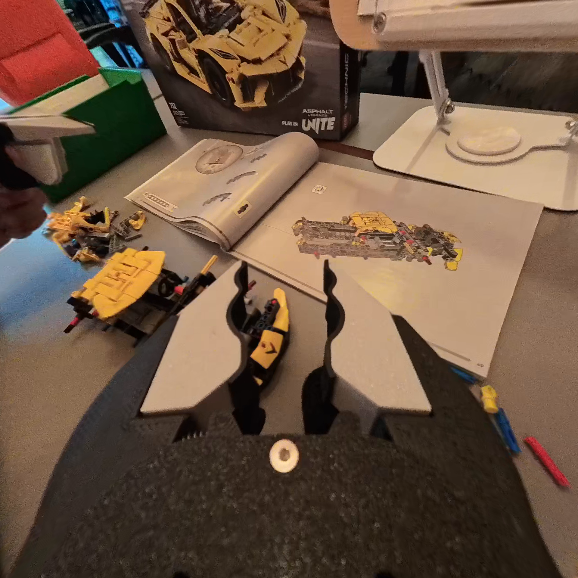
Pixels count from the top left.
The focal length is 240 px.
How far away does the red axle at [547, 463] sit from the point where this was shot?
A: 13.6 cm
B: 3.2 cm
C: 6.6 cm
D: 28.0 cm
A
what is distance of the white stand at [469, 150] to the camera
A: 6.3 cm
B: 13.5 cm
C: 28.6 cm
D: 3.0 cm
C
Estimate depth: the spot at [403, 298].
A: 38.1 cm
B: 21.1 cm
B
